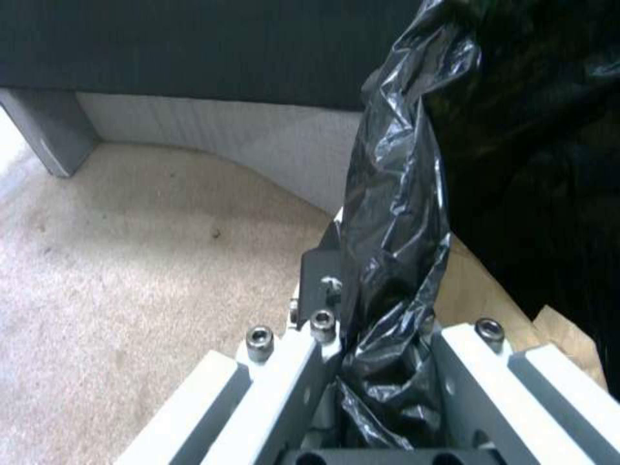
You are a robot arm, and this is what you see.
(1) From this vantage point, how far off is the spot at pixel (520, 328)? Use centimetres. Tell me briefly.
Solution: I'd estimate 21.5 cm.
(2) Which is farther out, the spot at pixel (152, 297) or the spot at pixel (103, 126)? Tell me briefly.
Solution: The spot at pixel (103, 126) is the farther one.
(3) Give me the range from the camera to the spot at pixel (14, 297). Use centimetres. Tell me briefly.
Solution: 53.0 cm or so.
(4) How far away does the spot at pixel (195, 22) sit from the point where this was shot? Use centimetres. Tell me briefly.
Solution: Somewhere near 37.2 cm.
